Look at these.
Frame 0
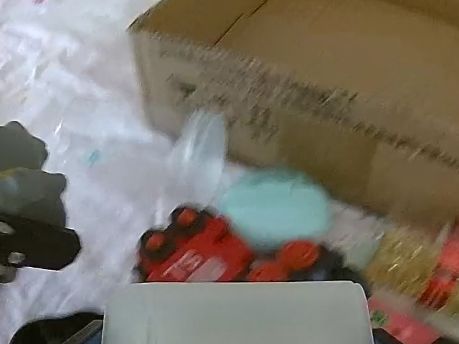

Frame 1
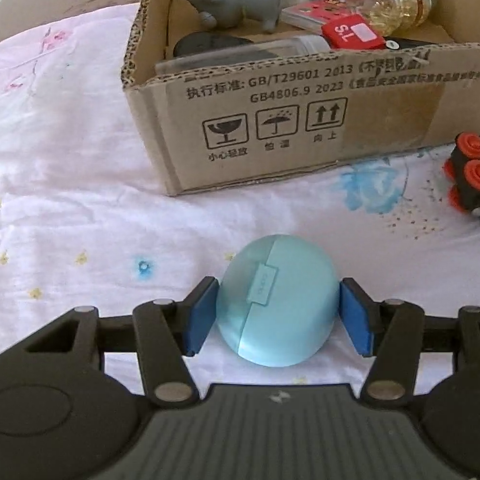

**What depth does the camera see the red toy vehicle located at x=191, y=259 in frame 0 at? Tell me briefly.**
Close to 222mm.

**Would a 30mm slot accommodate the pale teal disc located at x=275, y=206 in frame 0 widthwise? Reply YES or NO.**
NO

